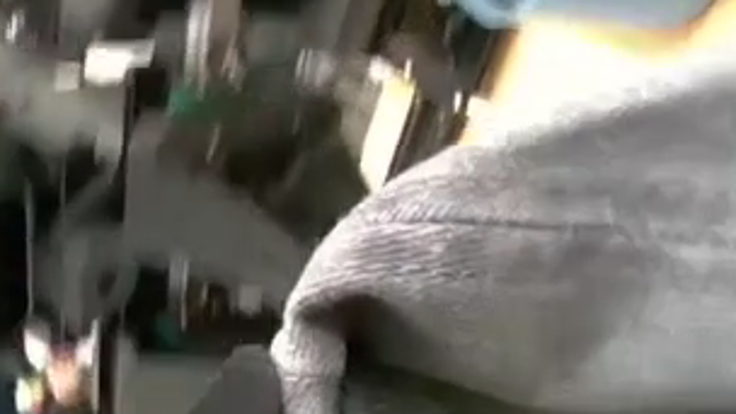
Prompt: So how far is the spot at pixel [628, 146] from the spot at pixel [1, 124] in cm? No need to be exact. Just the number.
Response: 14

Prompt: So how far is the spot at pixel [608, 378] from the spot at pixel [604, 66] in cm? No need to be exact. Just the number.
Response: 49

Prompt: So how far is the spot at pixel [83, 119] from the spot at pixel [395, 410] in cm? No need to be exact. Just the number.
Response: 13

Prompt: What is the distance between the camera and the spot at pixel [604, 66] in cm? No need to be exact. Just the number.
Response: 57

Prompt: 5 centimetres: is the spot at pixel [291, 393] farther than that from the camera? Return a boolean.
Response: true

